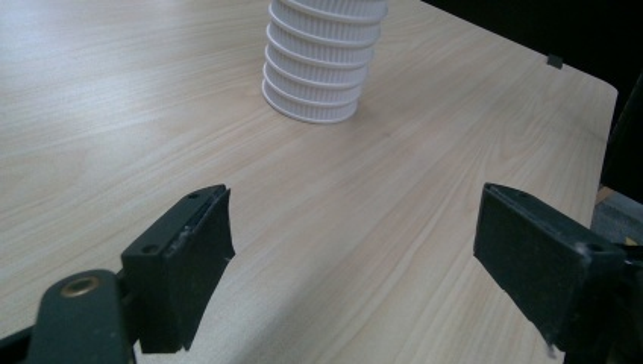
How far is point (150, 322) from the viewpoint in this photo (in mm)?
67

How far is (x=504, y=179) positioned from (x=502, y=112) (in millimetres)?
110

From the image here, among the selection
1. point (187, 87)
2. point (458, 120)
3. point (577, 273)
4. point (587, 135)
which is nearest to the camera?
point (577, 273)

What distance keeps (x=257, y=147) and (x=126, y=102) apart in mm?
95

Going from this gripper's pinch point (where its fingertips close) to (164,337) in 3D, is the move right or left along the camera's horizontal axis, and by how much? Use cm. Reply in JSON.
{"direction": "left", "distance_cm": 4.2}

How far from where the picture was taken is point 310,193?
196 mm

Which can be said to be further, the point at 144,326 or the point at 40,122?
the point at 40,122

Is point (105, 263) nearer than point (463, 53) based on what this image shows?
Yes

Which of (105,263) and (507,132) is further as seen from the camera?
(507,132)

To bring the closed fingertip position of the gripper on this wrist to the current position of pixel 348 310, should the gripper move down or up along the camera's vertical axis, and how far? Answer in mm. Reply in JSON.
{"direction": "down", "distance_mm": 51}

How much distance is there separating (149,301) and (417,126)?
247 mm

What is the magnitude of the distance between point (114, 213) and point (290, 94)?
13.2 cm

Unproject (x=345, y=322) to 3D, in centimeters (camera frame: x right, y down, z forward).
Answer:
(1.0, 6.2, 14.6)

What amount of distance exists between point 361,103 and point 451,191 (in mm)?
107

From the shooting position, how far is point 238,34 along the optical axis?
1.078 feet

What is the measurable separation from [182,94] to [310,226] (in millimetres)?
143

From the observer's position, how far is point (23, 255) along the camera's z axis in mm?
139

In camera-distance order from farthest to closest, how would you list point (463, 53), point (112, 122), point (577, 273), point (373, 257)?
point (463, 53) → point (112, 122) → point (373, 257) → point (577, 273)

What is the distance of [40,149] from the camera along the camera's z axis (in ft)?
0.59

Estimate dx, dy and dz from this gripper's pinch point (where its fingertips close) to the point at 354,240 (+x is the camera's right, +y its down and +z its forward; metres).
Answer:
(0.008, 0.024, 0.065)

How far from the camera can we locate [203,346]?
0.422 ft

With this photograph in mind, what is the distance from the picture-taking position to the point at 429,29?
0.46 m

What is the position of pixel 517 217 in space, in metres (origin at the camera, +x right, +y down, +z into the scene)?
(0.046, 0.008, 0.077)

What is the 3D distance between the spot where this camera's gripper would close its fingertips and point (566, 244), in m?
0.06

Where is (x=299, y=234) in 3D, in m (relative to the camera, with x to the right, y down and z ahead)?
(-0.012, 0.028, 0.175)

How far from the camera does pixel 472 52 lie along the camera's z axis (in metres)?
0.43

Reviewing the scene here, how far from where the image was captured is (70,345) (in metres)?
0.05
